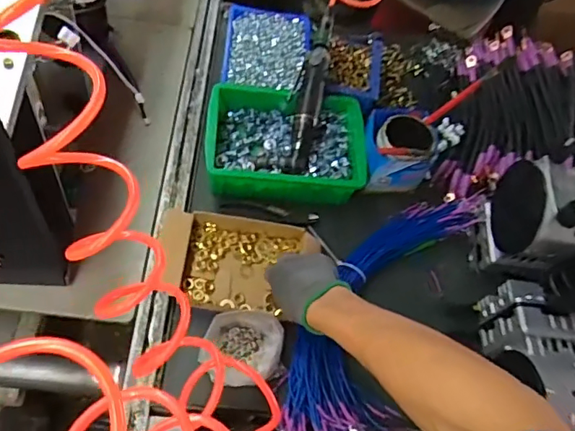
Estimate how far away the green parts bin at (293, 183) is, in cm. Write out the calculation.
Opposite edges: (203, 143), (365, 143)
Real size across the view ≈ 26.2 cm
Size in pixels = 365 - 203 = 162 px
Focal length ≈ 520 px
Depth = focal length * real size / size in pixels = 520 * 26.2 / 162 = 84.1 cm
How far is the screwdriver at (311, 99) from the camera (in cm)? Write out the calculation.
Opposite edges: (329, 6), (295, 173)
Real size across the view ≈ 27.4 cm
Size in pixels = sqrt((329 - 295)^2 + (173 - 6)^2) = 170 px
Depth = focal length * real size / size in pixels = 520 * 27.4 / 170 = 83.8 cm
